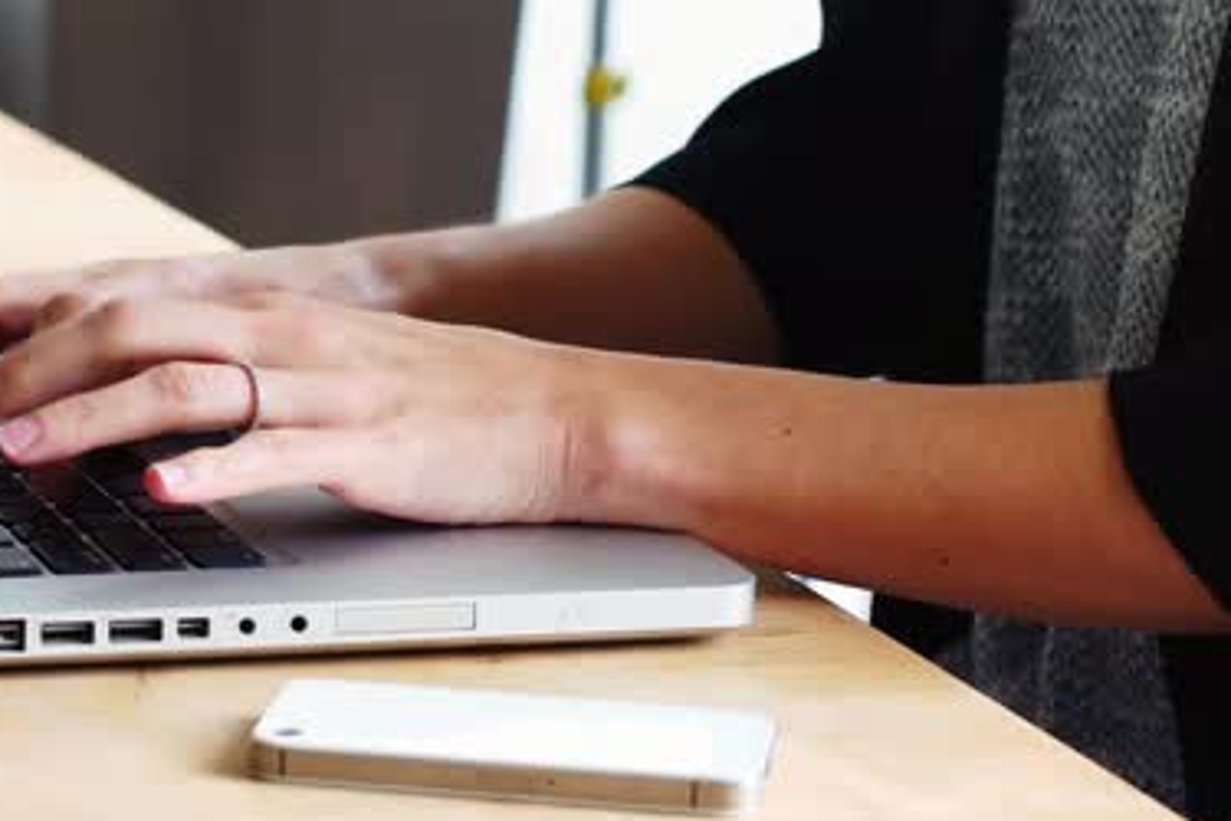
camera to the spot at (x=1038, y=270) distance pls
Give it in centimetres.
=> It's about 138.0 centimetres away.
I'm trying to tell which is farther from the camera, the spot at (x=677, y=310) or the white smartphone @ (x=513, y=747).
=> I think the spot at (x=677, y=310).
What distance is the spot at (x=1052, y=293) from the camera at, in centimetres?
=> Approximately 137.0 centimetres.
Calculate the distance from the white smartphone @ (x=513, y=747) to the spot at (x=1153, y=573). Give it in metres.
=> About 0.211 metres, straight-line.
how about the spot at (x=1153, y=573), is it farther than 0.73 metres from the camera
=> Yes
